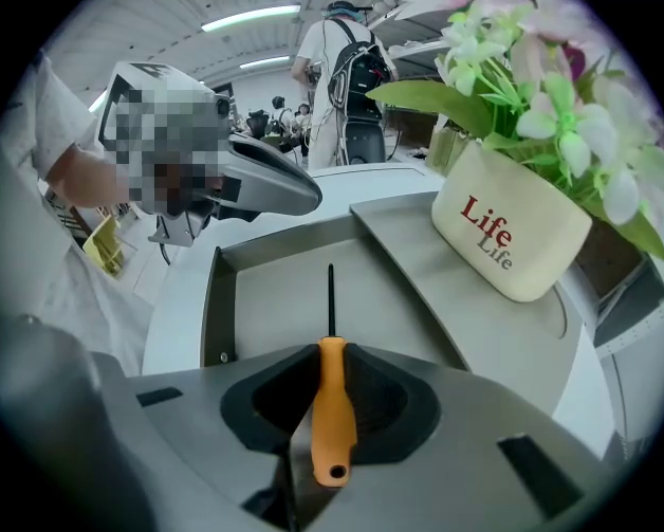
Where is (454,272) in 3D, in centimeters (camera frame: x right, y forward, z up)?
(8.6, 9.7, -0.4)

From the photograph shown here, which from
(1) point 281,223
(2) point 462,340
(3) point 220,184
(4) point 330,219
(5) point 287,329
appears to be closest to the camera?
(2) point 462,340

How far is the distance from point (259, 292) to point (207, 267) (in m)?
0.100

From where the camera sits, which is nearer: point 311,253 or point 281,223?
point 311,253

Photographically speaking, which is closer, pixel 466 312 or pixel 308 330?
pixel 466 312

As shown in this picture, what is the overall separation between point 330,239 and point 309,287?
5.9cm

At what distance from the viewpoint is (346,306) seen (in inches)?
5.31

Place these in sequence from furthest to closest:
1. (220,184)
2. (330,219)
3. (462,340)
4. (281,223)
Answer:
(281,223)
(330,219)
(220,184)
(462,340)

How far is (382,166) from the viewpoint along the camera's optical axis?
14.73 inches

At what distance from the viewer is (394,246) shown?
11.5 centimetres

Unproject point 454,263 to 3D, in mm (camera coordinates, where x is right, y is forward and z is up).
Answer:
(90, 101, 2)

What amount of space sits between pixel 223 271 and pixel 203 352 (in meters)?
0.081

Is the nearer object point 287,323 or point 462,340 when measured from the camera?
point 462,340

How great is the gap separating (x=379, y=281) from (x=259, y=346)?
11.9 centimetres

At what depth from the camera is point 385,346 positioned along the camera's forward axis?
11.1 centimetres

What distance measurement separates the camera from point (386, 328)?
120mm

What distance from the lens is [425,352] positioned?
10.4 centimetres

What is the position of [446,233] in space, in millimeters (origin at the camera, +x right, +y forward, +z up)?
(92, 112, 27)

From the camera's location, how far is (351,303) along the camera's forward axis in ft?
0.448

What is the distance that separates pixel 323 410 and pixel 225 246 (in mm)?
223

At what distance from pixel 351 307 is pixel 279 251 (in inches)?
3.68

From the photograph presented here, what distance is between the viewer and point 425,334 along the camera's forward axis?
11.3 centimetres

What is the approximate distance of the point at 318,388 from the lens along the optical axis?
0.097 meters
